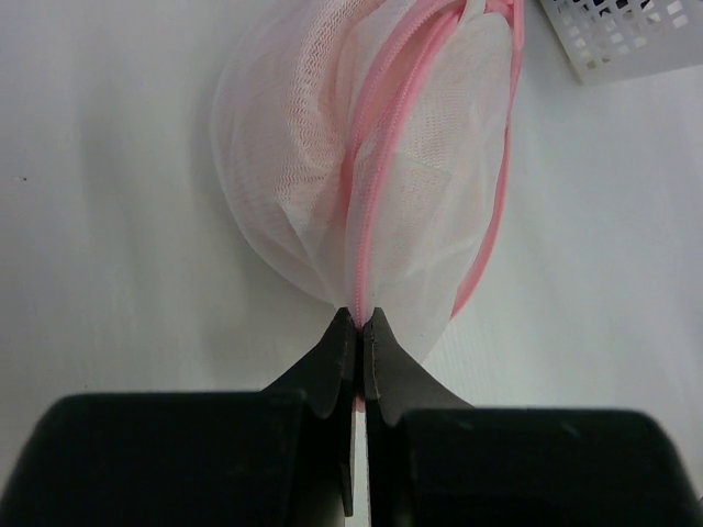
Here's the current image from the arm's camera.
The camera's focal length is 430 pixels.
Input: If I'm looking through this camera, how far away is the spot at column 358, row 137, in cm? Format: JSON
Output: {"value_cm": 12.6}
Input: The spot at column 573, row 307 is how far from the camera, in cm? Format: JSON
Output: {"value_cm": 32.6}
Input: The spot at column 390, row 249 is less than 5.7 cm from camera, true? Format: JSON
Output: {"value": false}
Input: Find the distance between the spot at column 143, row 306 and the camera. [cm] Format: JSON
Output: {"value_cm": 17.2}
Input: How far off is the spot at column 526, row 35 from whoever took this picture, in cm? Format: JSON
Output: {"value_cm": 34.2}
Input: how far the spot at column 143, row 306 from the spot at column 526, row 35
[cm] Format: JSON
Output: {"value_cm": 34.6}
